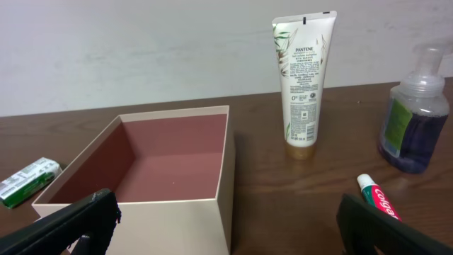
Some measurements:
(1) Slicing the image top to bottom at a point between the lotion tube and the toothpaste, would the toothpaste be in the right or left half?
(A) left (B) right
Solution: (B) right
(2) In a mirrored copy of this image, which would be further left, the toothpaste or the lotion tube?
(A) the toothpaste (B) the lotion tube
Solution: (A) the toothpaste
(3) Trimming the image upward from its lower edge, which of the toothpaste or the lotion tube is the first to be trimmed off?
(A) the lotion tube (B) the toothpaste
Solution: (B) the toothpaste
